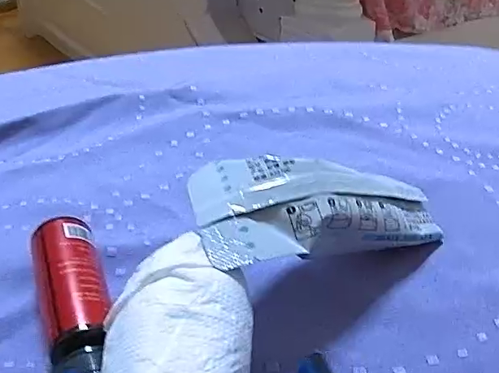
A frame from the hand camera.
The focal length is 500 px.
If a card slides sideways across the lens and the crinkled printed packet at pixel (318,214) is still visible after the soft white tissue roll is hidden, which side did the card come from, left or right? left
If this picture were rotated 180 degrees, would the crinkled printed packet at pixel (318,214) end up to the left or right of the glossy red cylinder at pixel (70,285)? left
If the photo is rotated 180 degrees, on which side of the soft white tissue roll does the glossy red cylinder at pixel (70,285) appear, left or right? right
